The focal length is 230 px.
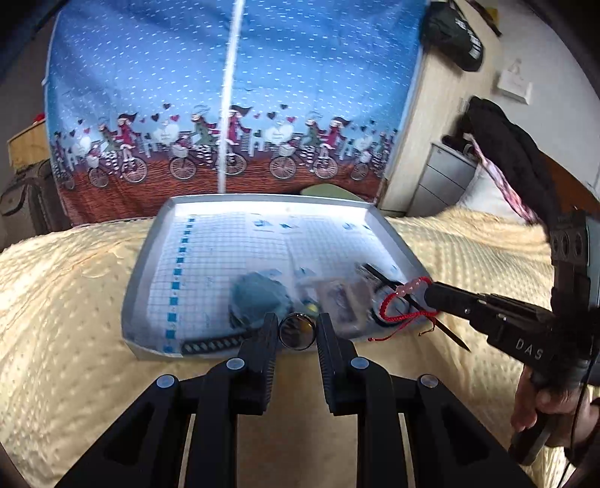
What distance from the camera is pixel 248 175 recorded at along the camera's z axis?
79.5 cm

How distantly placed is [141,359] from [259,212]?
0.271m

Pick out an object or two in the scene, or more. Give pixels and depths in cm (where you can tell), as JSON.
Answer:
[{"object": "grey tray", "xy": [150, 270], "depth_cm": 22.9}, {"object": "blue curtain", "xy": [233, 94], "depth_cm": 56.3}, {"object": "bracelet", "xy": [398, 310]}, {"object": "blue pouch", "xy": [257, 297], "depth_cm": 19.9}, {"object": "cream dotted blanket", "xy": [68, 293]}, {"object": "grey nightstand", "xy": [446, 180], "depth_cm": 96.1}]

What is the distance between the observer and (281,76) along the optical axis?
1.863 ft

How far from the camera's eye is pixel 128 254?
234 millimetres

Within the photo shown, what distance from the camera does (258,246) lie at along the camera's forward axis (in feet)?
0.994

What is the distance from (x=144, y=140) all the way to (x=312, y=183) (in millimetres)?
667

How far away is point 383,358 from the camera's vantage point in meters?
0.214

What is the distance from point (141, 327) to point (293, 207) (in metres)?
0.284

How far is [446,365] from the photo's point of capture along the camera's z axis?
0.704 ft

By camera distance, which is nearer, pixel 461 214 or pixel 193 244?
pixel 193 244

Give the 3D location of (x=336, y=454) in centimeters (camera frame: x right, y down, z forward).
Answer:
(3.2, 15.6, 13.7)

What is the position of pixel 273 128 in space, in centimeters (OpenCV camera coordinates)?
(-7.4, -44.4, 67.5)

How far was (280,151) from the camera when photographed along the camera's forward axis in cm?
74.9

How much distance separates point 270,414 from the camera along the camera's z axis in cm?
15.8

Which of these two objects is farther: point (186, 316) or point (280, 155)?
point (280, 155)

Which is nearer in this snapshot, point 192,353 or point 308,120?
point 192,353

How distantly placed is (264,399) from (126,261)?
0.844 ft
